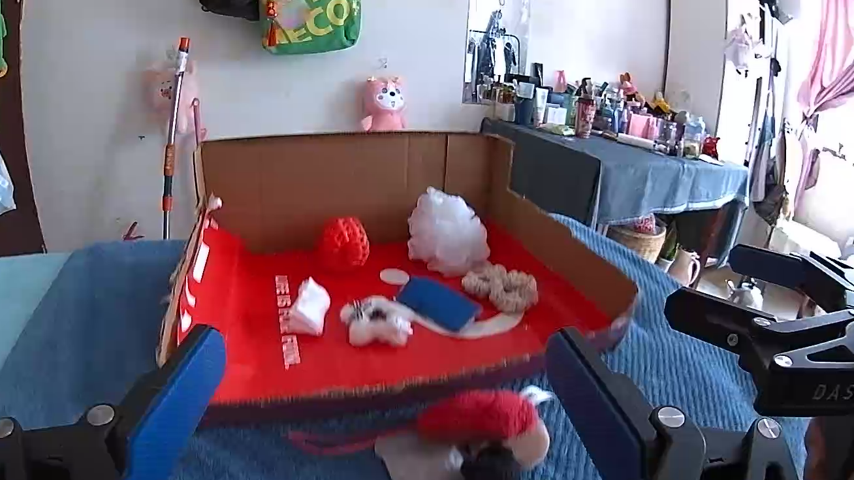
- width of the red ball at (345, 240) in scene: 2 inches
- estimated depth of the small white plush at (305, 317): 13 inches
